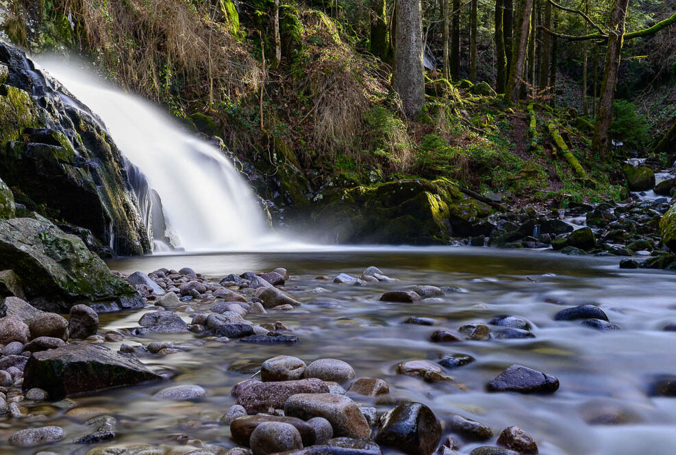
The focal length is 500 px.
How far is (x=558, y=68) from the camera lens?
36438 millimetres

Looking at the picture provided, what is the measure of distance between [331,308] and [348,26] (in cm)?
1527

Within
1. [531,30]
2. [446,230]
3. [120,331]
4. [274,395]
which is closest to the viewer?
[274,395]

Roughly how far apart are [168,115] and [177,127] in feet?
1.20

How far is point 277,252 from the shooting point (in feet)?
30.2

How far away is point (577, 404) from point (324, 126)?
1099cm

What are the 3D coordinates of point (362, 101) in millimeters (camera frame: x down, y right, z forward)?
(-3299, 645, 13078)

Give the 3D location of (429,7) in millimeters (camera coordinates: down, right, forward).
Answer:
(-11552, 4786, 26250)

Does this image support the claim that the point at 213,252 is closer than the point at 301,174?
Yes

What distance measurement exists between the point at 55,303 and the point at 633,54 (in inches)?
1405

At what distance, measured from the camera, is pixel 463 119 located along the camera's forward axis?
15.6 metres

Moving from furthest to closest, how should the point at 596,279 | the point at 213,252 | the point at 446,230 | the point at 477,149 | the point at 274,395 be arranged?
1. the point at 477,149
2. the point at 446,230
3. the point at 213,252
4. the point at 596,279
5. the point at 274,395

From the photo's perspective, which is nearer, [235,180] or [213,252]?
[213,252]

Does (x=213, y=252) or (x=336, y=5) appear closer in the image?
(x=213, y=252)

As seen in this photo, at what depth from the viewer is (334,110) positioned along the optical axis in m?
12.7

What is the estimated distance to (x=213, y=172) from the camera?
10617 mm

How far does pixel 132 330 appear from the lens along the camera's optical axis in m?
3.22

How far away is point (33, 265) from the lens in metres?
3.55

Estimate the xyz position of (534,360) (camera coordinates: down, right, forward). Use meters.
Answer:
(0.75, 1.10, 2.80)

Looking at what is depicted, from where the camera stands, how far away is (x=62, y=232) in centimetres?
411

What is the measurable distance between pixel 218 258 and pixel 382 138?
20.5ft

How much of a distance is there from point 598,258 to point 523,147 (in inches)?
367

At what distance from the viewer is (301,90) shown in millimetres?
13398
